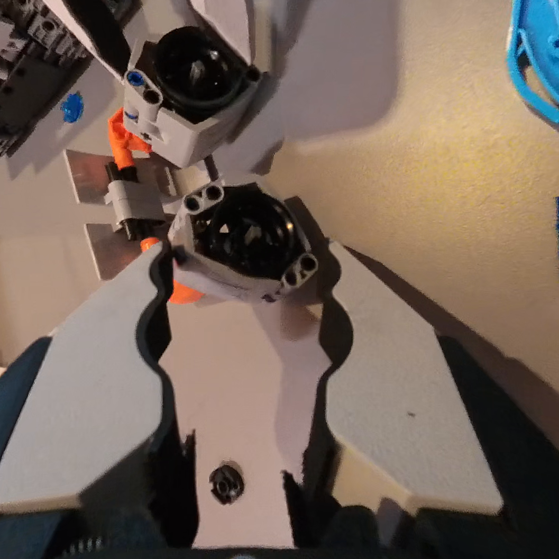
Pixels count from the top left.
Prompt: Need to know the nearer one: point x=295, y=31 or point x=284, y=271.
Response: Point x=284, y=271

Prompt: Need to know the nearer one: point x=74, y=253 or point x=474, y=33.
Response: Point x=474, y=33

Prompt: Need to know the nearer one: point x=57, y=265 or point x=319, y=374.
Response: Point x=319, y=374

